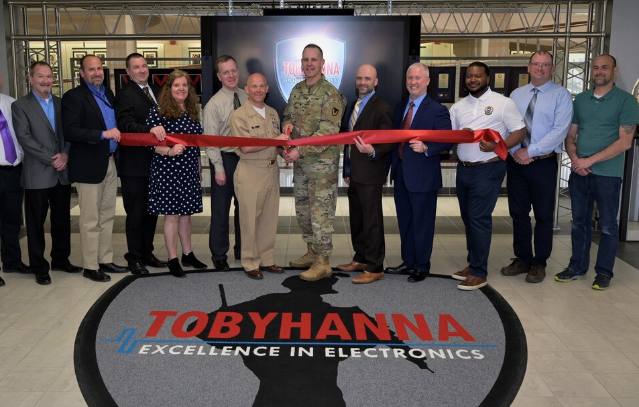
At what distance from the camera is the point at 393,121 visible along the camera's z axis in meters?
5.02

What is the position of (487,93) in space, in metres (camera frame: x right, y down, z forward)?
(1.30, -0.85, 4.87)

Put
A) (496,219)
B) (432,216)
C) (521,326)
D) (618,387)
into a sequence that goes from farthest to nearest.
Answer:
(496,219) > (432,216) > (521,326) > (618,387)

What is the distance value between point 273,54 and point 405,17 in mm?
1405

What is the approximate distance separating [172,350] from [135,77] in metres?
2.34

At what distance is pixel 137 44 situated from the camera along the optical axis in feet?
42.9

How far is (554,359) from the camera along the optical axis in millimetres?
3780

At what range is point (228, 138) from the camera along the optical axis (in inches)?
194

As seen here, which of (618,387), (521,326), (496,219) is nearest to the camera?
(618,387)

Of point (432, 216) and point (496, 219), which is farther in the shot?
point (496, 219)

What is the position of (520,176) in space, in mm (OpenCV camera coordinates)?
(1672, -220, 5214)

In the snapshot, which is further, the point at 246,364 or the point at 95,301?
the point at 95,301

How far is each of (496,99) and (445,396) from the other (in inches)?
98.0

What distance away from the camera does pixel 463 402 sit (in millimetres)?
3260

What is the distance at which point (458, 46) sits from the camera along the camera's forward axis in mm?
11825

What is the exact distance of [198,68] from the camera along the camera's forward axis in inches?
374

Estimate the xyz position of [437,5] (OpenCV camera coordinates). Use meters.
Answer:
(1.50, -2.51, 7.93)

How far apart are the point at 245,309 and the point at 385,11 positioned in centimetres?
616

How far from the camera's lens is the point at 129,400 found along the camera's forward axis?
3229 mm

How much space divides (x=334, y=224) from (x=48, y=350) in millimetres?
4115

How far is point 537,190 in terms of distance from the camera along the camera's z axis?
16.9 feet

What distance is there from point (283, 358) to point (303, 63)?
2330mm
